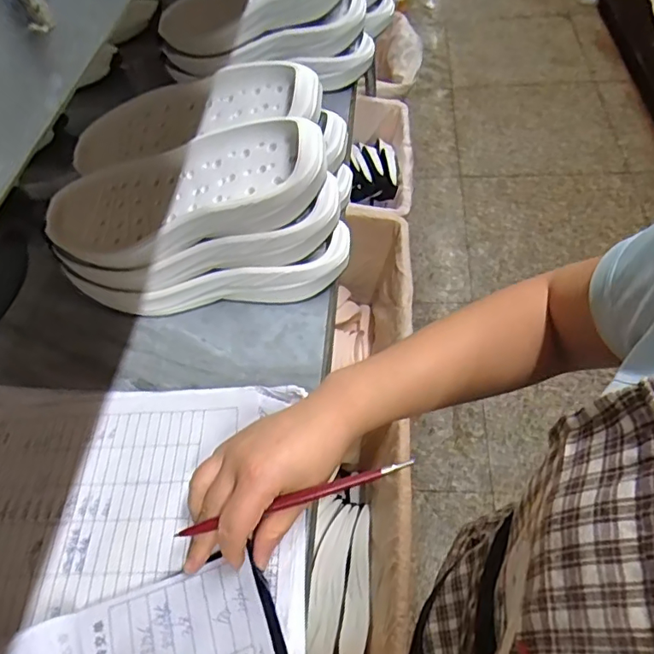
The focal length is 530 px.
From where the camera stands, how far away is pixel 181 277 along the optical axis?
503 mm

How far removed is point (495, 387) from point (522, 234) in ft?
5.37

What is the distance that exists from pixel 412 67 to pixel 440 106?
0.78 metres

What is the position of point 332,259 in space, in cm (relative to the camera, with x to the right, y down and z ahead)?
(0.5, -6.4, 50.0)

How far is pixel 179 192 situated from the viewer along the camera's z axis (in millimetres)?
495

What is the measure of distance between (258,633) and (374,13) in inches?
32.82

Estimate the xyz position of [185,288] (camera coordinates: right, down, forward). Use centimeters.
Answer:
(-13.8, -3.8, 51.3)

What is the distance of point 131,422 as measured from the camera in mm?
446

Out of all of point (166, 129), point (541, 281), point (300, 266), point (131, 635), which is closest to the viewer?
point (131, 635)

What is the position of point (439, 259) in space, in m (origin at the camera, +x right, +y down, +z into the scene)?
(0.390, -0.236, 1.827)

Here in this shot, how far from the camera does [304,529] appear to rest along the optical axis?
15.10 inches

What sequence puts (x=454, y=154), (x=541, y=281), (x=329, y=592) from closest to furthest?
(x=541, y=281) → (x=329, y=592) → (x=454, y=154)

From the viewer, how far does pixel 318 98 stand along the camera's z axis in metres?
0.51

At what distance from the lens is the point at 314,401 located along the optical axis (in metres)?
0.38

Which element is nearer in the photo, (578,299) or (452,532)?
(578,299)

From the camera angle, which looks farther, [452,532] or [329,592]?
[452,532]

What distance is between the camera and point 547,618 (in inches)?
8.84

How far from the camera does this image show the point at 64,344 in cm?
53.1

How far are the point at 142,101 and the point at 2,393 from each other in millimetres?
360

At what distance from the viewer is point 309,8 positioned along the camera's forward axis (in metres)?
0.68

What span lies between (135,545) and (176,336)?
19.9 centimetres

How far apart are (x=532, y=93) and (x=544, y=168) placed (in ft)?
1.77

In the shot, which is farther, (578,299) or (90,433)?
(90,433)
